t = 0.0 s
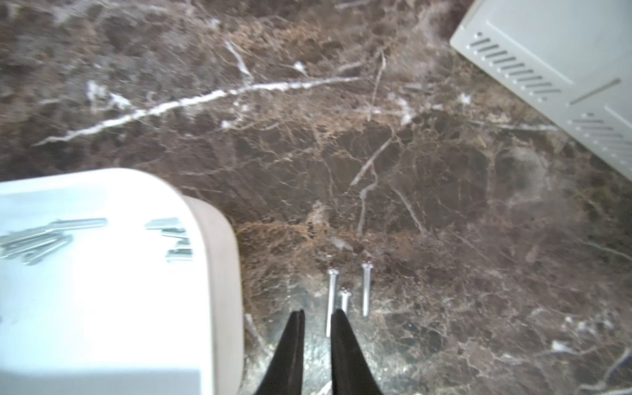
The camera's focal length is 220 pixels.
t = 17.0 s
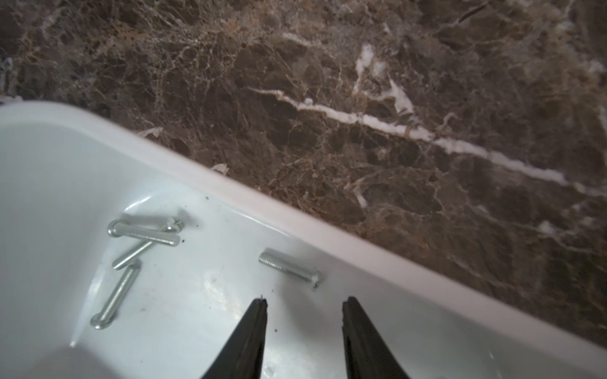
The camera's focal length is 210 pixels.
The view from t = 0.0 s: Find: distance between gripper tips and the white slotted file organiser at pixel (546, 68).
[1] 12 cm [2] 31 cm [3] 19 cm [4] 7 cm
[3] 19 cm
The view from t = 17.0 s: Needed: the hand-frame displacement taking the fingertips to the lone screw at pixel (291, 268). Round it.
1 cm to the left, 0 cm up, 2 cm forward
